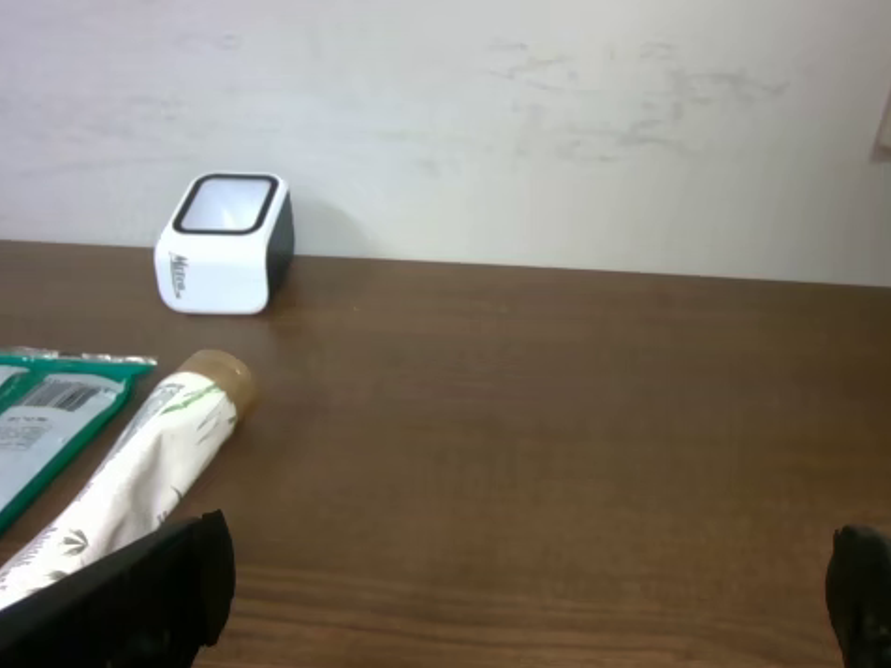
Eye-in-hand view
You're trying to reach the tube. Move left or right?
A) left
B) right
A)
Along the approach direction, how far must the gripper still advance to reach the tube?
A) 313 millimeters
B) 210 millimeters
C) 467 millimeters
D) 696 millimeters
B)
